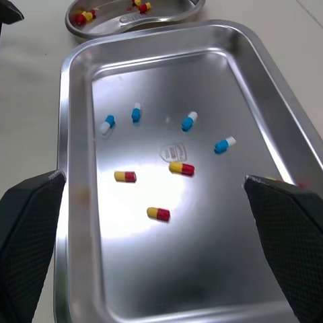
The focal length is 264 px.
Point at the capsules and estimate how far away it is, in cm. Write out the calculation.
Location: (182, 168)
Edge pixels: (169, 166), (193, 171)
Apparent size = √((193 − 169)² + (171 − 166)²) = 25 px
Actual size ≈ 2.2 cm
Depth = focal length × actual size ÷ apparent size = 264 × 2.2 ÷ 25 = 23.2 cm
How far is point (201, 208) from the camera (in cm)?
21.9
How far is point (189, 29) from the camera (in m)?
0.28
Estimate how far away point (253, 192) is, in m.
0.10
